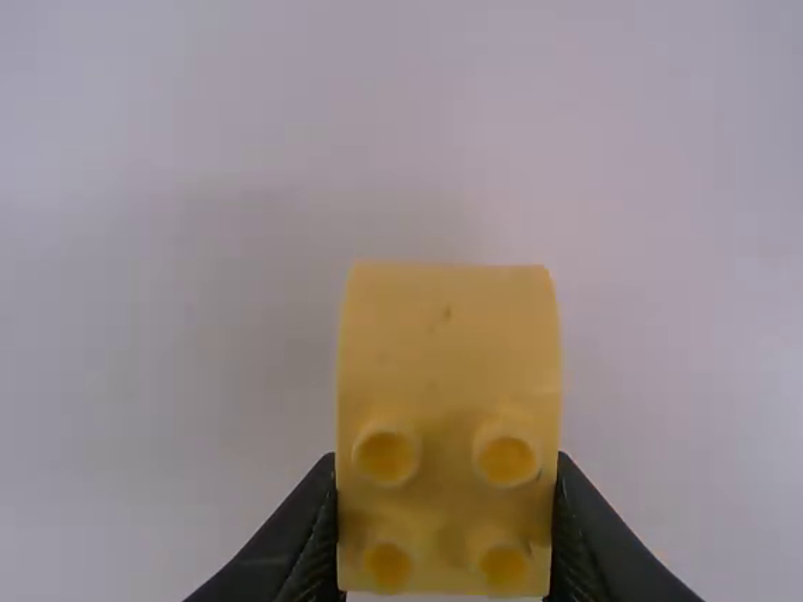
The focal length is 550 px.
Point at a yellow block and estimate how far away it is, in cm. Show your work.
Location: (449, 350)
Edge pixels: (336, 427), (557, 432)
Apparent size = √((557 − 336)² + (432 − 427)²) = 221 px
Physical size ≈ 3.1 cm
Distance = focal length × physical size ÷ apparent size = 550 × 3.1 ÷ 221 = 7.7 cm
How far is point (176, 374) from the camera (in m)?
0.140
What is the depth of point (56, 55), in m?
0.132
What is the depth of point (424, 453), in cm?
7.7
